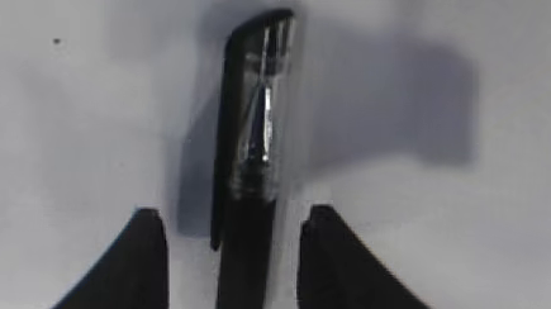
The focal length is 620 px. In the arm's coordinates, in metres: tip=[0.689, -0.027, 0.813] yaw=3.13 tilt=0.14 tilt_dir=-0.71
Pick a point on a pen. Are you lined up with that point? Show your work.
Pen: at (252, 157)
Spot straight below the gripper: (230, 215)
Error right in the image ≈ 0.005 m
Error up in the image ≈ 0.012 m
Image right, in the arm's axes = (cos(yaw), sin(yaw)) = (cos(3.13), sin(3.13)) = (-1.000, 0.012)
Image up, in the arm's axes = (-sin(yaw), cos(yaw)) = (-0.012, -1.000)
Move = error right × image right + error up × image up = 0.005 × (-1.000, 0.012) + 0.012 × (-0.012, -1.000) = (-0.005, -0.012) m
Target = tip + move = (0.689, -0.027) + (-0.005, -0.012) = (0.684, -0.039) m
Length of the move = √((-0.005)² + (-0.012)²) = 0.013 m
Lined up (within 0.02 m)? 0.013 < 0.02, so yes
